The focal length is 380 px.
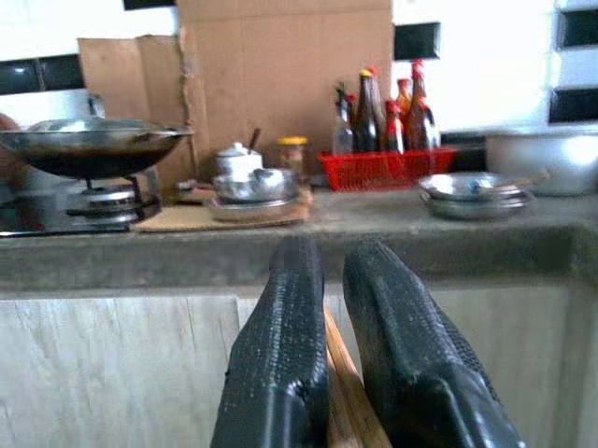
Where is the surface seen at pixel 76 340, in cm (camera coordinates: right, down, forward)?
(-36.2, 19.5, 61.4)

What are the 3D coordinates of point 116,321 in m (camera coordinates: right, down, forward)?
(-0.289, 0.161, 0.599)

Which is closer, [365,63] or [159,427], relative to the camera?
[159,427]

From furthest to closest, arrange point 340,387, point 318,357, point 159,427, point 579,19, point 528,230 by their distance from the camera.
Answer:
point 579,19 > point 159,427 > point 528,230 > point 340,387 > point 318,357

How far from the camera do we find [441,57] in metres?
1.00

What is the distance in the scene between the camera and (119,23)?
104.8 centimetres

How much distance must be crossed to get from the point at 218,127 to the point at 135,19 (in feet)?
1.22

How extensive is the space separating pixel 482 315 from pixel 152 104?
971mm

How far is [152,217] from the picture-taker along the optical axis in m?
0.68

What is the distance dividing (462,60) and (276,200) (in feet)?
2.42

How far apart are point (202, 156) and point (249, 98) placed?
211mm

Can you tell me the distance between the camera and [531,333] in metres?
0.56

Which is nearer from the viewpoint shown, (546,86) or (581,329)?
(581,329)

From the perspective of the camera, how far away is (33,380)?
25.26 inches

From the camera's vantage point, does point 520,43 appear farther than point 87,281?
Yes

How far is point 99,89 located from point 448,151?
91.2cm

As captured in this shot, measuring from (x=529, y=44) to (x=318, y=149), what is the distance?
0.61 meters

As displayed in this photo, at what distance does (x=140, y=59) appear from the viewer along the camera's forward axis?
103.6cm

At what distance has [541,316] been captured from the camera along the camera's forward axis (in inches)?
21.73

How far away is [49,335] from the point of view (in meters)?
0.62

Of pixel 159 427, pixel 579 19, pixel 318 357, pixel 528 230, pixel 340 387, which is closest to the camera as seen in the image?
pixel 318 357

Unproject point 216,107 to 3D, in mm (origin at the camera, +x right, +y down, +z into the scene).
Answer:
(-229, -312, 1050)

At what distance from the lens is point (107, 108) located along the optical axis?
1045 millimetres
